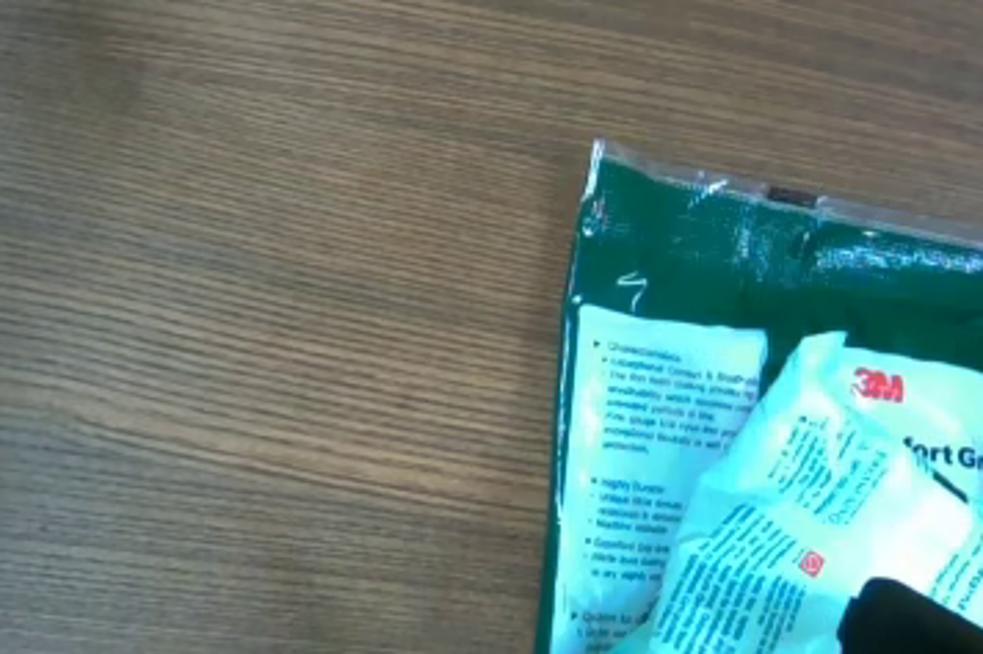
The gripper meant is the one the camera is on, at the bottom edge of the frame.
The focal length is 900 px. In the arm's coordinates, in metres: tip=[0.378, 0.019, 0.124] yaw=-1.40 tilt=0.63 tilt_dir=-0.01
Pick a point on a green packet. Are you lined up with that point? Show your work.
Green packet: at (727, 263)
Going straight down, the gripper lands at: (309, 536)
Error right in the picture ≈ 0.114 m
Error up in the picture ≈ 0.074 m
Picture right, in the arm's axes = (cos(yaw), sin(yaw)) = (cos(-1.40), sin(-1.40)) = (0.170, -0.985)
Picture up, in the arm's axes = (-sin(yaw), cos(yaw)) = (0.985, 0.170)
Move = error right · picture right + error up · picture up = 0.114 · (0.170, -0.985) + 0.074 · (0.985, 0.170) = (0.092, -0.100) m
New position = tip + move = (0.378, 0.019) + (0.092, -0.100) = (0.470, -0.081) m
Length of the move = √(0.092² + (-0.100)²) = 0.136 m
Lined up (within 0.02 m)? 0.136 ≥ 0.02, so no
